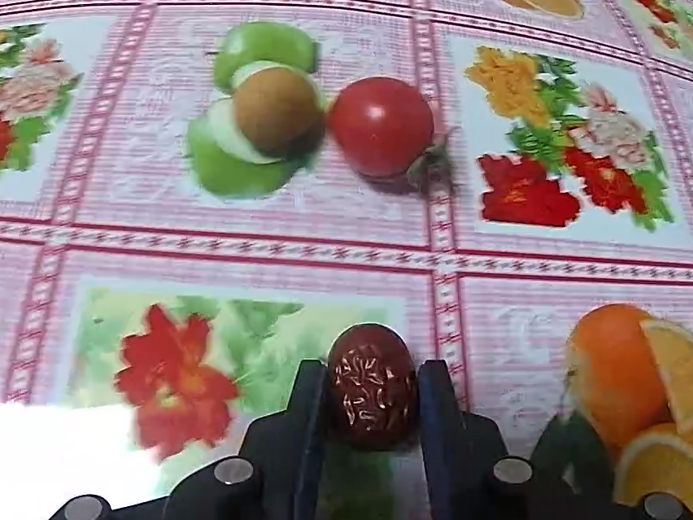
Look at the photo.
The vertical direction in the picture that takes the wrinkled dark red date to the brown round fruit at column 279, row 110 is up.
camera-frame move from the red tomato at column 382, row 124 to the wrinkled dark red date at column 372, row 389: 3 mm to the left, 67 mm down and 33 mm back
